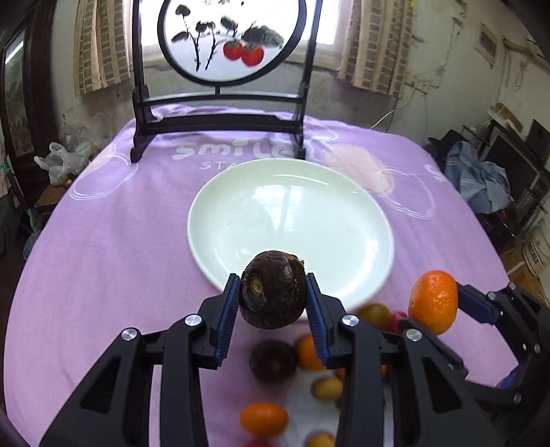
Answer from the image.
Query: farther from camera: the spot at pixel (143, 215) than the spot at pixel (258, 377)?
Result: yes
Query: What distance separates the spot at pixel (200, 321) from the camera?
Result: It's roughly 7.5 cm from the lens.
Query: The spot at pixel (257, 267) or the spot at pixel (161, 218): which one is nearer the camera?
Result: The spot at pixel (257, 267) is nearer the lens.
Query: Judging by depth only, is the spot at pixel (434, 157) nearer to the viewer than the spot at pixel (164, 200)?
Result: no
